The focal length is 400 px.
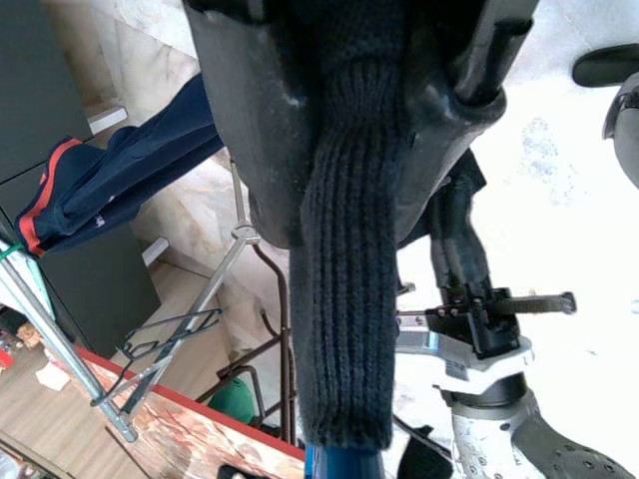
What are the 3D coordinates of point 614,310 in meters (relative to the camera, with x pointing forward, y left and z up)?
(1.010, -0.767, -0.170)

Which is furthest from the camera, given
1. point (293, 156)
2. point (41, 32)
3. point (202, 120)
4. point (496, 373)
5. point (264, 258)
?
point (264, 258)

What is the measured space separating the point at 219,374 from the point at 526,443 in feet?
2.972

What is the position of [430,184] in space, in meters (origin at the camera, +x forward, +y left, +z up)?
(0.070, -0.020, 0.011)

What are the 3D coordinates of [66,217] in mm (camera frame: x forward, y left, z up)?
(471, 300, 34)

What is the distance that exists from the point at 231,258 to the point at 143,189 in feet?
1.290

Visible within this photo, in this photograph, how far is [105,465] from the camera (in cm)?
127.8

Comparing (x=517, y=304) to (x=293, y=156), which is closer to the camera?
(x=293, y=156)

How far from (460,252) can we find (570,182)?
76.7 cm

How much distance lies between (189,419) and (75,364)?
0.940 feet

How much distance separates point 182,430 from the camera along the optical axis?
2.851 ft

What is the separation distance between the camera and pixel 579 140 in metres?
0.806

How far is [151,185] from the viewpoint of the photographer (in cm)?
56.0

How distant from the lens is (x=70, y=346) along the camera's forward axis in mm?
604

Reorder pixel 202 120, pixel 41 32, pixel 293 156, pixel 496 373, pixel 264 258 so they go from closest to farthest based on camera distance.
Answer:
1. pixel 293 156
2. pixel 496 373
3. pixel 202 120
4. pixel 41 32
5. pixel 264 258

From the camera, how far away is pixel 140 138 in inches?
18.07

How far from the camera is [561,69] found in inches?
29.18

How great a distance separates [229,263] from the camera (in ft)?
3.031

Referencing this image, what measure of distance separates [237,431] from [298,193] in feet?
2.576

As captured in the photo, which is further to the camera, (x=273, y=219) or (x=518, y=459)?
(x=518, y=459)

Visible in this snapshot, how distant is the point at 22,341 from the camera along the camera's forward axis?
4.287 ft

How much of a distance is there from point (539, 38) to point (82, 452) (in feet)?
5.138

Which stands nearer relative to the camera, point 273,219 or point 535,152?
point 273,219
